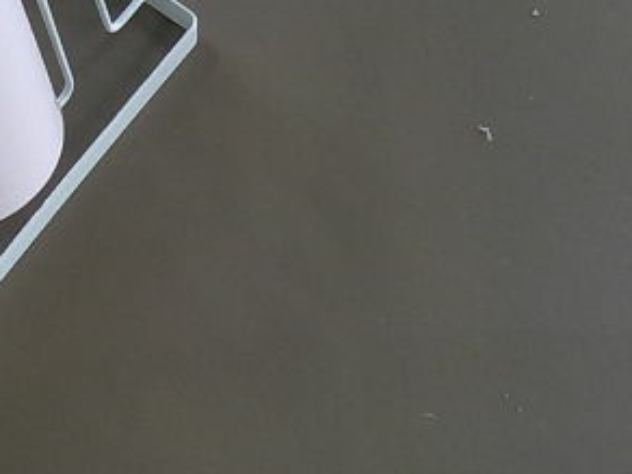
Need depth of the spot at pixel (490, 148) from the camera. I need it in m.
0.44

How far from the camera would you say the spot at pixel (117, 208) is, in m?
0.41

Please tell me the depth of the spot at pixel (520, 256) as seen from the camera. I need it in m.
0.42

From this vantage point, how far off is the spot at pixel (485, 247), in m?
0.42

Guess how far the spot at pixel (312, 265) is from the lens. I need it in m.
0.41

